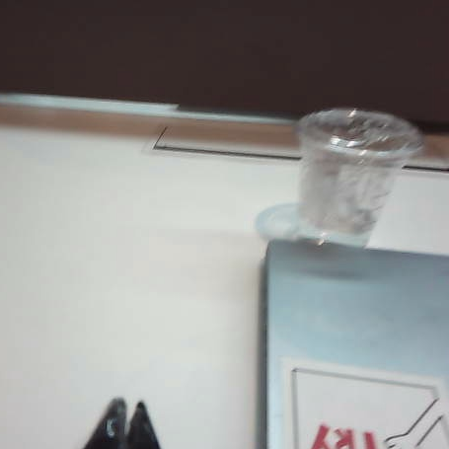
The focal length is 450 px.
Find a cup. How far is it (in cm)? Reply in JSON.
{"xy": [354, 150], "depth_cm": 31.9}
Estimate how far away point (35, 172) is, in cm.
53.1
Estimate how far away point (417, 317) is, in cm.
29.9
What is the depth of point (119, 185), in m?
0.50
